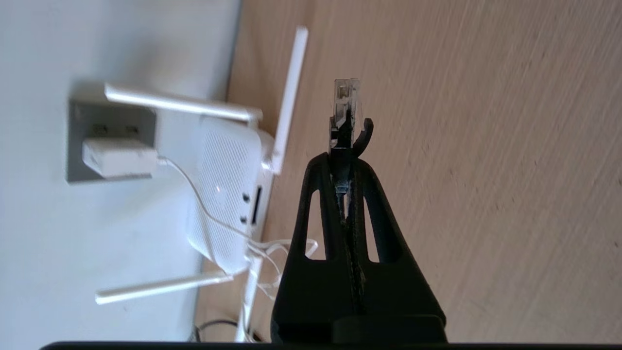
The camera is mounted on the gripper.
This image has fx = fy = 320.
Q1. If a laser pointer held at the grey wall socket put its dot on the flat white router, in which direction across the image was it shining, left or right?
A1. Right

Q2. Once the picture is given a quarter turn to the left, is the flat white router positioned lower or higher than the grey wall socket?
A2. Higher

